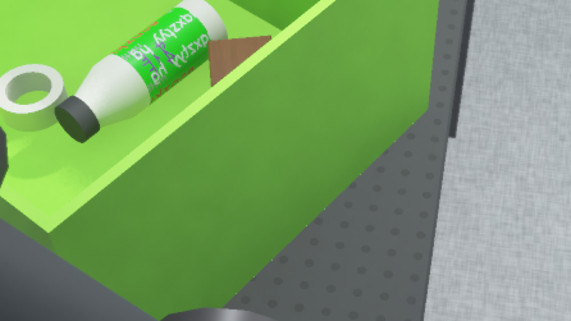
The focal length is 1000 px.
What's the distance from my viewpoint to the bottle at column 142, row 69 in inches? 27.0
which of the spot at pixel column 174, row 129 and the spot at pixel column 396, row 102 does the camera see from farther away spot at pixel column 396, row 102
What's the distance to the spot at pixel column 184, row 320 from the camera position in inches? 14.3
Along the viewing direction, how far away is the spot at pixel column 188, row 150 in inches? 19.4
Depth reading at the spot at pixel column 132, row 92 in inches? 26.8
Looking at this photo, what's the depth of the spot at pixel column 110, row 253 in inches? 19.1
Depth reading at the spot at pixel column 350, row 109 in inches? 24.0
